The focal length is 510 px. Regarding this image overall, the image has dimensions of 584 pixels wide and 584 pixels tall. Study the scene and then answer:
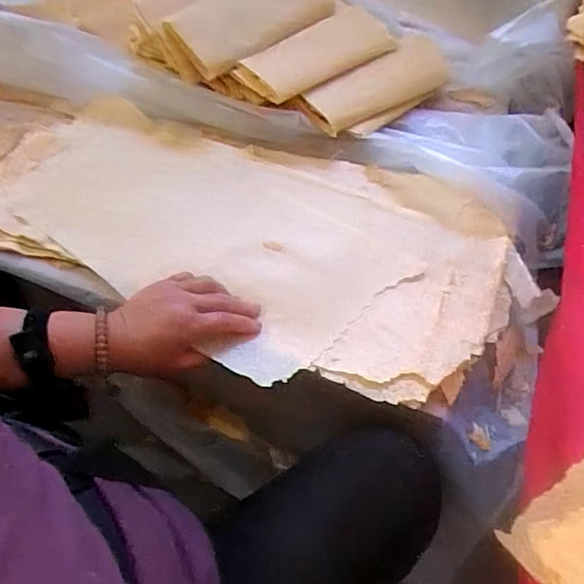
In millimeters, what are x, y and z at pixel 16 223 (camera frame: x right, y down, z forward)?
(-326, -81, 602)

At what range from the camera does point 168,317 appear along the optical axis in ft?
1.640

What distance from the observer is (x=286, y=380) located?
0.508m

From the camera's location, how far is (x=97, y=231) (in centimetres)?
61.6

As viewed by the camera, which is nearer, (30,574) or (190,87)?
(30,574)

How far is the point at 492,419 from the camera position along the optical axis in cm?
54.4

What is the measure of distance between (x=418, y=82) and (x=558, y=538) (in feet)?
2.322

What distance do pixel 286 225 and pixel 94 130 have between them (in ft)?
1.091

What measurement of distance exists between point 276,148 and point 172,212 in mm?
189

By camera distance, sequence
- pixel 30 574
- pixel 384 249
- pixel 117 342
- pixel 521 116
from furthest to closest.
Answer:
1. pixel 521 116
2. pixel 384 249
3. pixel 117 342
4. pixel 30 574

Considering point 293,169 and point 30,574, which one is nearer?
point 30,574

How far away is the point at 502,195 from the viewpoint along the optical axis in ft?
2.238

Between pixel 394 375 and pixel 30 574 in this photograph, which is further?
pixel 394 375

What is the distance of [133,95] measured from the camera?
2.502 ft

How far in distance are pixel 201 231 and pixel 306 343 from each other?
199mm

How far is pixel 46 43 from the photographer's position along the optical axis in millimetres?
745

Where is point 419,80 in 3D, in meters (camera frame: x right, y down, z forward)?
(0.201, -0.333, 0.827)

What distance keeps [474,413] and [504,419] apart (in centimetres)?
3.9

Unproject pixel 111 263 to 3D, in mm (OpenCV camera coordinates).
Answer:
(-206, -33, 582)

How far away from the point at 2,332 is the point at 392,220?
47.0 cm

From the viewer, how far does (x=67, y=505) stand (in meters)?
0.306

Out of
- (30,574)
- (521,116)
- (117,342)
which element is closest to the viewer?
(30,574)

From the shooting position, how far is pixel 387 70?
785 mm
